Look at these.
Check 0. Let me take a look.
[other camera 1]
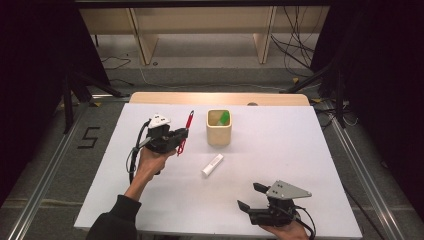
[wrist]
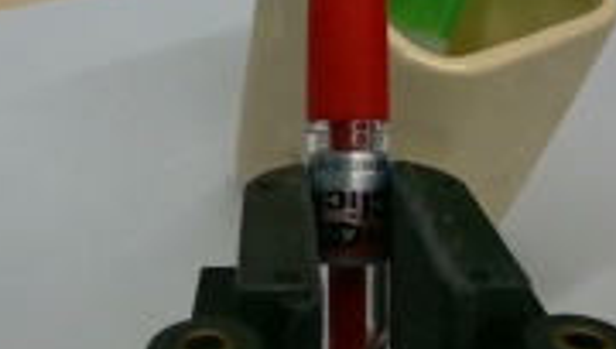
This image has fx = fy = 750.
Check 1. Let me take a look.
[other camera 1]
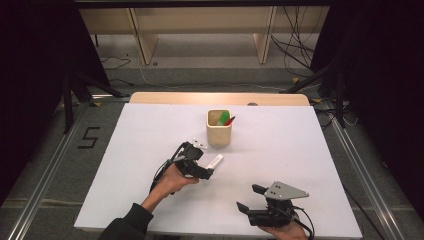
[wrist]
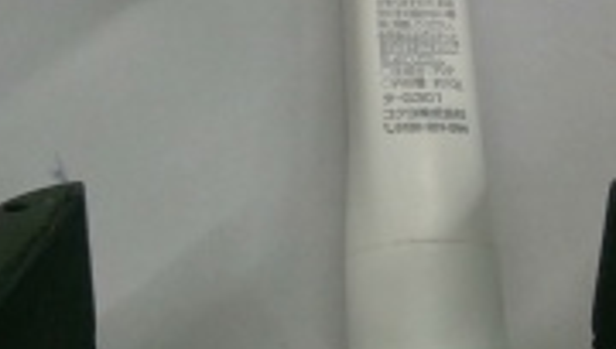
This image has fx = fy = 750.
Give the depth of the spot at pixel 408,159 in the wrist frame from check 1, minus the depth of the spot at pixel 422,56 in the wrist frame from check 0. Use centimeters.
-6.5 cm.
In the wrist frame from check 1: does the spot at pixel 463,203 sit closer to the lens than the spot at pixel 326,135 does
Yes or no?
Yes.
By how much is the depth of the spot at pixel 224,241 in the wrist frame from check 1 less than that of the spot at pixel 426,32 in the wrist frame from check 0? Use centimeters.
10.9 cm.
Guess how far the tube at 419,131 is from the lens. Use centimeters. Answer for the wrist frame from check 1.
Around 11.5 cm.
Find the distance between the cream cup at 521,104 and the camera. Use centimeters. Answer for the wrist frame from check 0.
Around 20.6 cm.
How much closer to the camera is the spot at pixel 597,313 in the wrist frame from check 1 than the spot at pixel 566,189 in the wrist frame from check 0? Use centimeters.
22.3 cm.
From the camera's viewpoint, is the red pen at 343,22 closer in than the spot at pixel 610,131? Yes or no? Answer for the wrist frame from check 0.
Yes.
